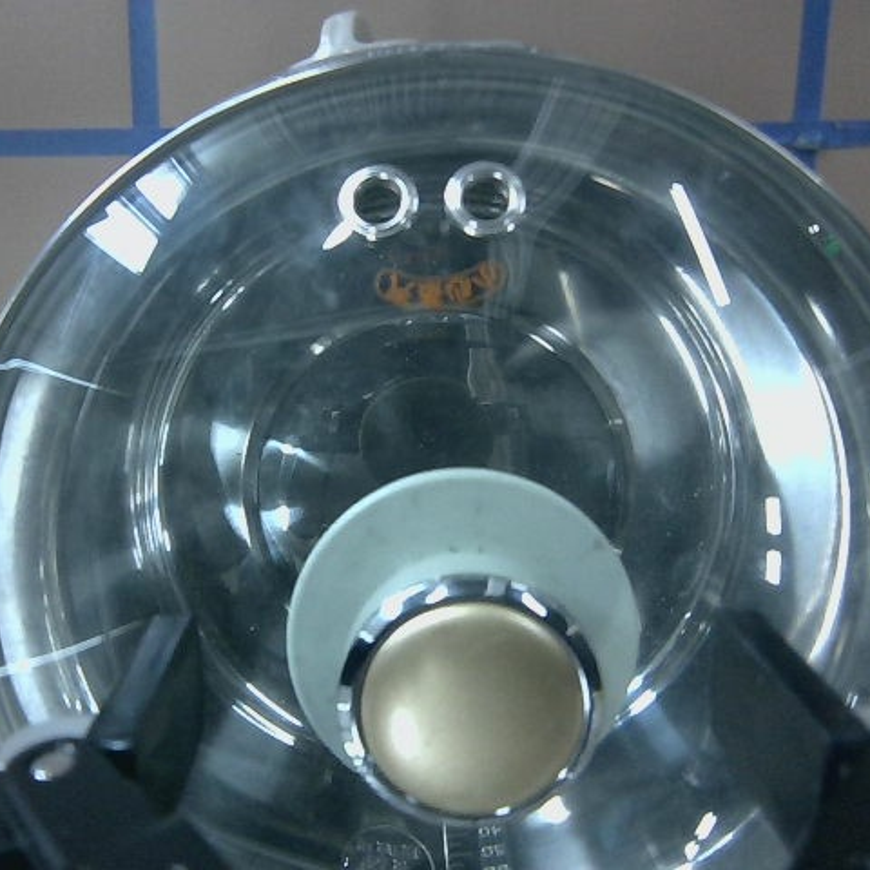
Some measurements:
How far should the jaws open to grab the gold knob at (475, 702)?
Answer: 3.7 cm.
